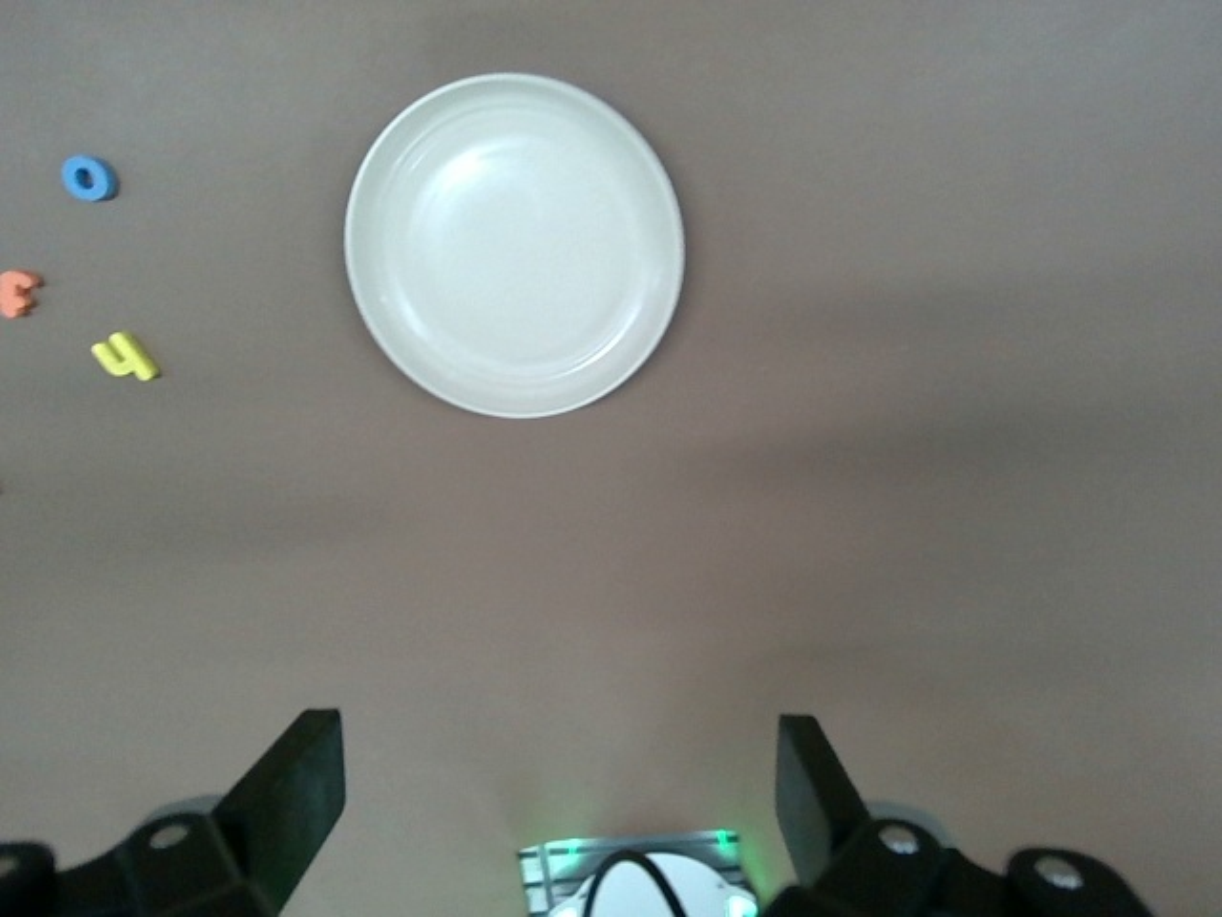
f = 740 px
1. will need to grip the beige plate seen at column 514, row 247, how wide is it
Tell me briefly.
It measures about 0.201m.
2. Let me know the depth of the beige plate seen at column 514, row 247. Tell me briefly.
0.454m.
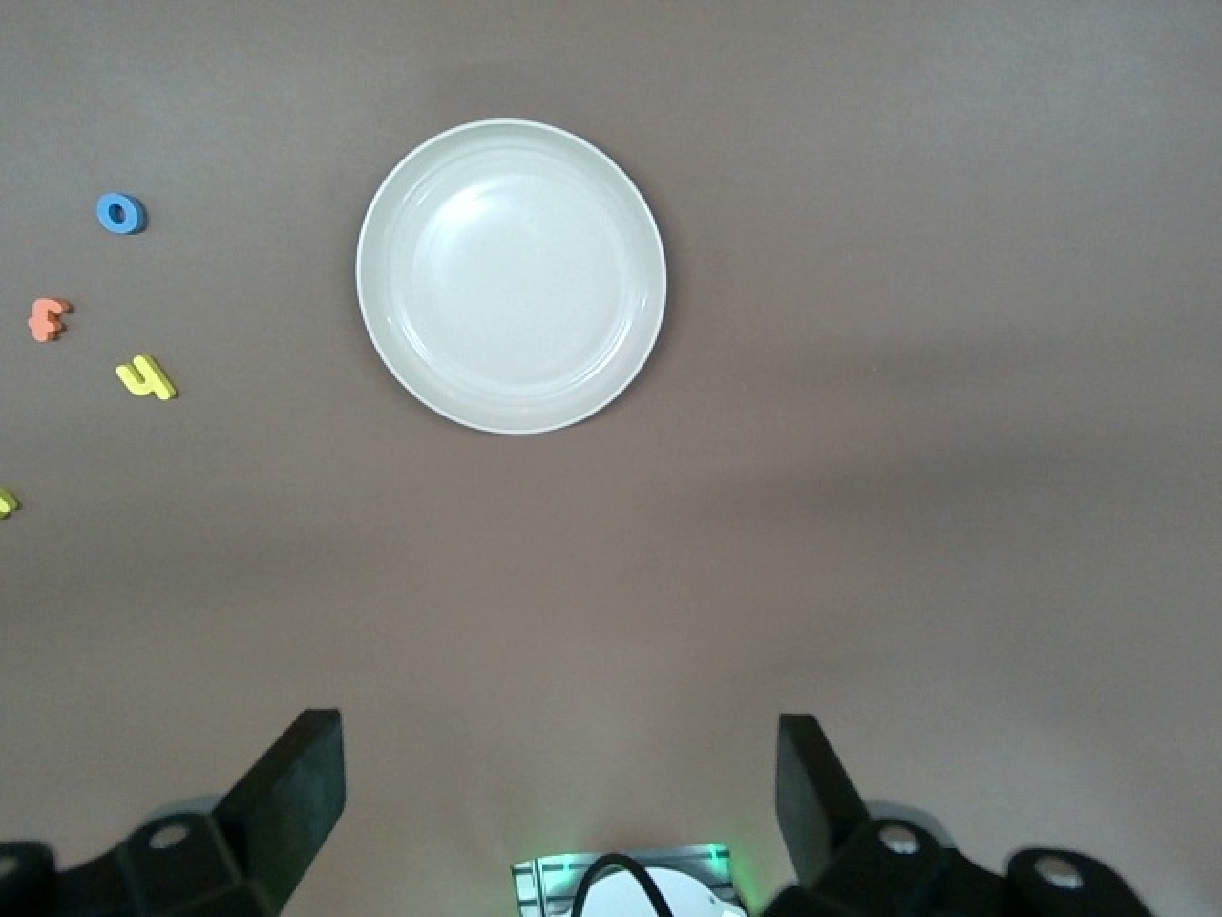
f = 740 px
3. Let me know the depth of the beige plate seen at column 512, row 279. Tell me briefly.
0.493m.
